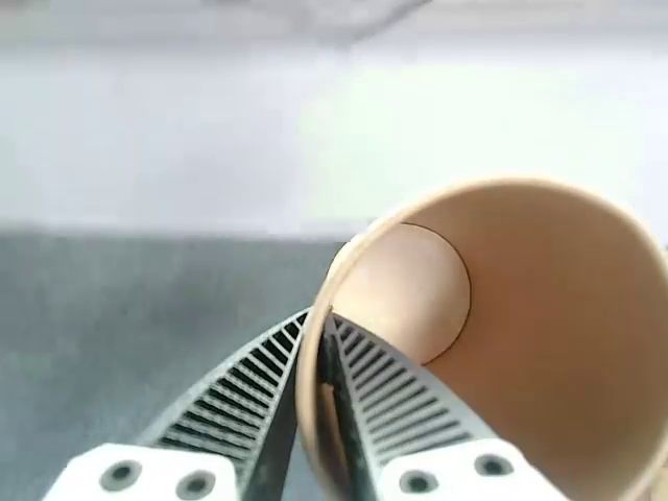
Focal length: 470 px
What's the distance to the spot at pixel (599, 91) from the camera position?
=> About 14.2 inches.
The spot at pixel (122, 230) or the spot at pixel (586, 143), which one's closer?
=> The spot at pixel (586, 143).
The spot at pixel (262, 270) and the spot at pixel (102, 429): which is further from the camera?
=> The spot at pixel (262, 270).
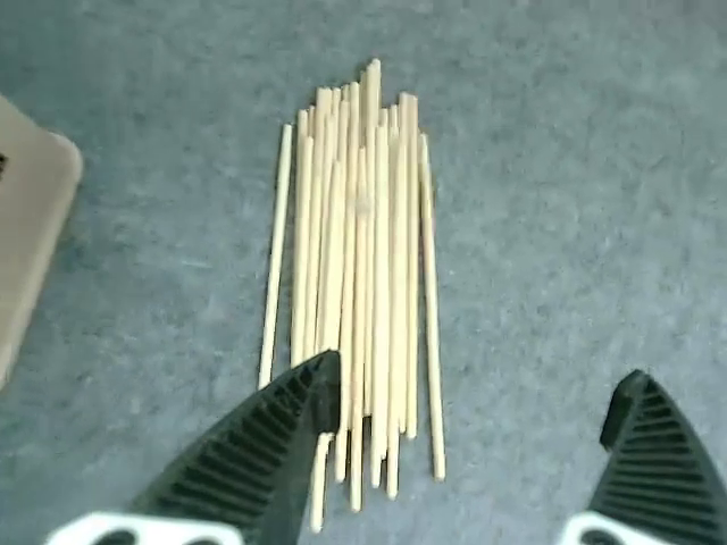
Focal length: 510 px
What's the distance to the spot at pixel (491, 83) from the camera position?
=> About 12.1 inches.
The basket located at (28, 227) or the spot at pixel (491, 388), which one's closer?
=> The basket located at (28, 227).
